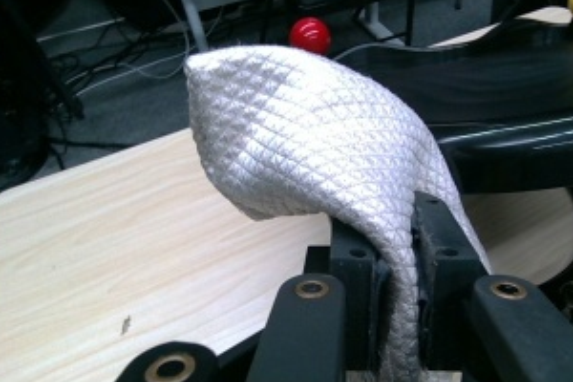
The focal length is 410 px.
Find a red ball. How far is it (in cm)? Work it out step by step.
Location: (308, 37)
Edges: (293, 29), (329, 40)
Size in the image = sqrt((329 - 293)^2 + (40 - 29)^2) = 38 px
True size ≈ 2.9 cm
Distance = focal length * true size / size in the image = 410 * 2.9 / 38 = 31.3 cm
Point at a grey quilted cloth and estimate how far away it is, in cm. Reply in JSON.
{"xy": [314, 142], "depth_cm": 9.1}
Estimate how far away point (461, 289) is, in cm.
7.8
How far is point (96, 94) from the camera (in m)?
1.632
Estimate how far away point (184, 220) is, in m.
0.389
